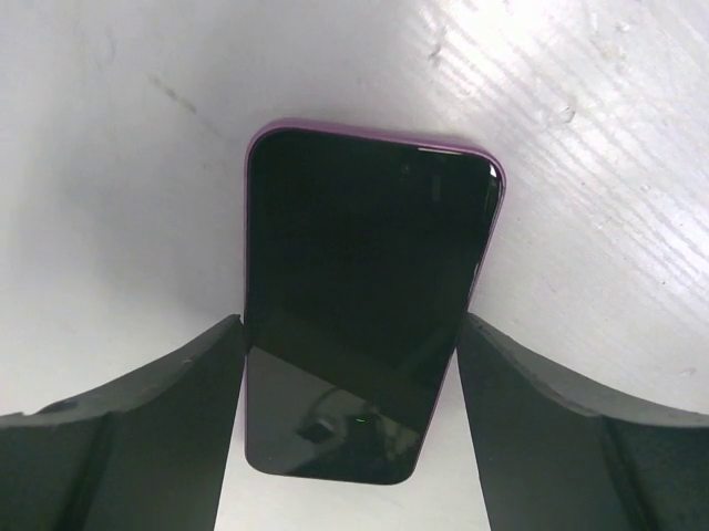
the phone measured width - 69 millimetres
